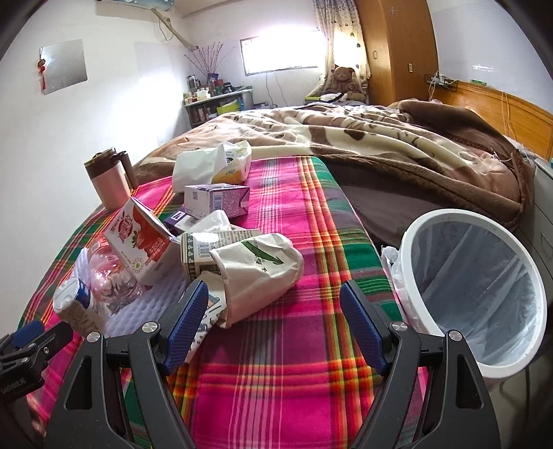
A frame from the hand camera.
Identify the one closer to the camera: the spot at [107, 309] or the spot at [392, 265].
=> spot at [107, 309]
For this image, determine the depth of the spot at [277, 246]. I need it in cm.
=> 17.1
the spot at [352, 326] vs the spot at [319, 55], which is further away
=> spot at [319, 55]
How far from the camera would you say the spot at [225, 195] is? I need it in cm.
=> 24.4
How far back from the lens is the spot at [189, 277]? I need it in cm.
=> 16.3
